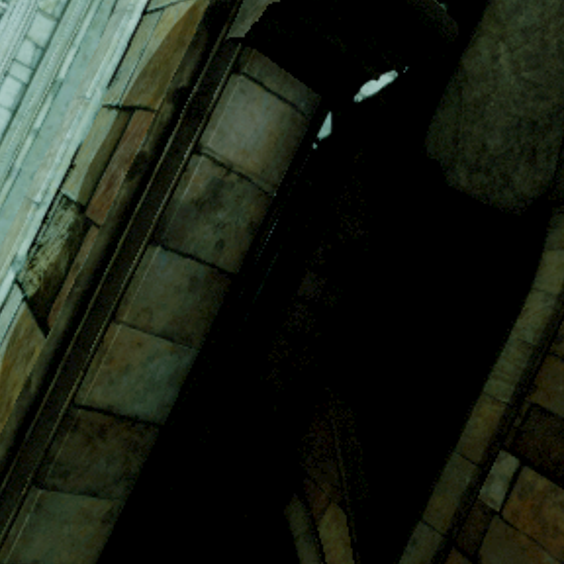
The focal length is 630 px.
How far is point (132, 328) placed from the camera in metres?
3.04

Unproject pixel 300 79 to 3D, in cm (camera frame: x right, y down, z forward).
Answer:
(10, -99, 308)

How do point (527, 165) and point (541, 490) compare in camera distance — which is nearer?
point (541, 490)

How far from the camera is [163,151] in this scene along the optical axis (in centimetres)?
309

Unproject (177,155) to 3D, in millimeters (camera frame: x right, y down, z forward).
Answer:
(-491, -608, 3067)

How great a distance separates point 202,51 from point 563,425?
6.00 metres

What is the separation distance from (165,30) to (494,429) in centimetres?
603

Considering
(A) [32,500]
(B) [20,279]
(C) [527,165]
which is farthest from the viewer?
(C) [527,165]

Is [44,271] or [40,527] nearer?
[40,527]

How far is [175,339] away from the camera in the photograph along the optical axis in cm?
317

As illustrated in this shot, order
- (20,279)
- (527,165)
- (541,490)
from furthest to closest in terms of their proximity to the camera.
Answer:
1. (527,165)
2. (541,490)
3. (20,279)

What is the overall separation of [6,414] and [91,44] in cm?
530

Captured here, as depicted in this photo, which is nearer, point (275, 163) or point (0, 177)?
point (275, 163)

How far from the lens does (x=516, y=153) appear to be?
8112mm

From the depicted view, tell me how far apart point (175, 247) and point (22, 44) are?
5.70 metres

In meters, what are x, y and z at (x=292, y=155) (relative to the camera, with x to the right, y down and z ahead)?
(0.07, -0.64, 3.21)

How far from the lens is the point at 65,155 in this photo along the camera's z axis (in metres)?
4.27

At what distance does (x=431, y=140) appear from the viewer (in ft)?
28.2

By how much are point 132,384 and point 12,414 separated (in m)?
0.57

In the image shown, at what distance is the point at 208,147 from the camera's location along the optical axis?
2985 millimetres

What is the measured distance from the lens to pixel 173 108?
3.03 meters

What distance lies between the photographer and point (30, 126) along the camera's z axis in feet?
24.3

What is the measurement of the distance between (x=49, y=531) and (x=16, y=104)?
5.92m
